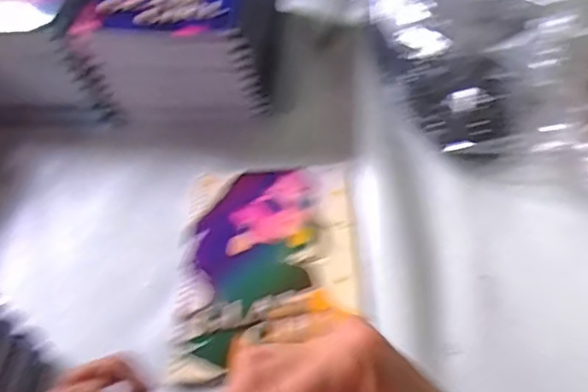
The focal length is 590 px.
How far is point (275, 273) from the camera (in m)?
0.49
